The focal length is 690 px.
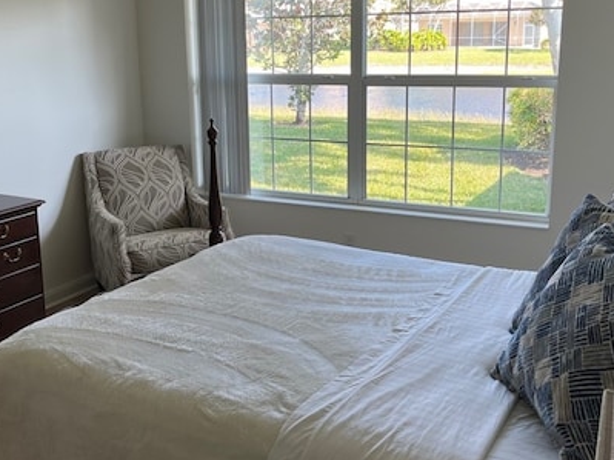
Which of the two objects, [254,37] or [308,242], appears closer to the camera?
[308,242]

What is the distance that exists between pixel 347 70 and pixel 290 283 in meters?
2.04

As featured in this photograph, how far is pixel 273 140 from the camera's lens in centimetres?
461

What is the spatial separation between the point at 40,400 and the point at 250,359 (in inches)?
22.9

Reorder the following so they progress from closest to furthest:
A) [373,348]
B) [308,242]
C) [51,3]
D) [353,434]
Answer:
1. [353,434]
2. [373,348]
3. [308,242]
4. [51,3]

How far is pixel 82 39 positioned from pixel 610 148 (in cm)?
315

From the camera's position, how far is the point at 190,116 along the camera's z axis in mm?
4650

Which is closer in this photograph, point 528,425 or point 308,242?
point 528,425

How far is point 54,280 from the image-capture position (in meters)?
4.30

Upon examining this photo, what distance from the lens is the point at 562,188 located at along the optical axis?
378cm

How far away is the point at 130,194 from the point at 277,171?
996 mm

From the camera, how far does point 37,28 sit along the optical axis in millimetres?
3936

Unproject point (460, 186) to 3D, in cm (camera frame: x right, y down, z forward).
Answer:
(92, -26, 415)

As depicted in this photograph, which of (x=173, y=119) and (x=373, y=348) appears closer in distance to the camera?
(x=373, y=348)

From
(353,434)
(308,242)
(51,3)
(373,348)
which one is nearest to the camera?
(353,434)

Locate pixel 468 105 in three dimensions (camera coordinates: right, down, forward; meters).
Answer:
(0.94, -0.73, 4.00)

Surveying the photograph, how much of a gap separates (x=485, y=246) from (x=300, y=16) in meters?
1.81

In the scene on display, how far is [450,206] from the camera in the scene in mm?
4206

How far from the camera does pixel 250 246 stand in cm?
298

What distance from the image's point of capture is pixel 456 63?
3963mm

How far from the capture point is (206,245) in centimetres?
411

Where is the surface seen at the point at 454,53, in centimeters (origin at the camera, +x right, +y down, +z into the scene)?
(85, -102, 395)

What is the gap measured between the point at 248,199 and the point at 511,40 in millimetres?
1949
